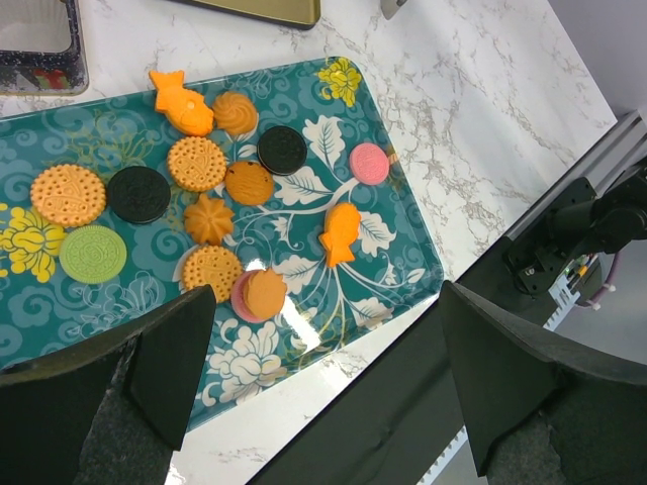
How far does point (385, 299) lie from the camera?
39.5 centimetres

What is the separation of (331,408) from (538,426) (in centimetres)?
30.5

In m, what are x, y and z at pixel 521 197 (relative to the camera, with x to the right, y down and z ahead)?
(0.243, -0.059, 0.499)

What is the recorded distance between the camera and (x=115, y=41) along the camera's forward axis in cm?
33.8

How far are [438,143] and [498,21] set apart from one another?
0.231m

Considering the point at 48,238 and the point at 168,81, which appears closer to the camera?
the point at 48,238

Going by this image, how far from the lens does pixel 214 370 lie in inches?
12.70

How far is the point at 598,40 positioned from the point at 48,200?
0.762 m

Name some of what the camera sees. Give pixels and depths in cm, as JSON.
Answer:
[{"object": "teal flowered tray", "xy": [303, 92], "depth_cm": 39.7}, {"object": "cookies", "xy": [196, 164], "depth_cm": 33.2}, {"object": "black rail", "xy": [425, 404], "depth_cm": 39.3}]

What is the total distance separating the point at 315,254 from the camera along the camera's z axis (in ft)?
1.222

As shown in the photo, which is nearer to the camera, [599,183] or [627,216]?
[627,216]

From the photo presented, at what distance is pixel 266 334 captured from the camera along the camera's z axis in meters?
0.343

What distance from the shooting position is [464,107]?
1.593 ft

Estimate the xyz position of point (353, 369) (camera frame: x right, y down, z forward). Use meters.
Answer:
(0.023, 0.119, 0.374)

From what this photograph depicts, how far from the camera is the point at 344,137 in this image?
1.330ft

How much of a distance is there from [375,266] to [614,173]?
43.8cm

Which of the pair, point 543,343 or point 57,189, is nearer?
point 543,343

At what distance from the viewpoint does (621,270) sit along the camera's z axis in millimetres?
558
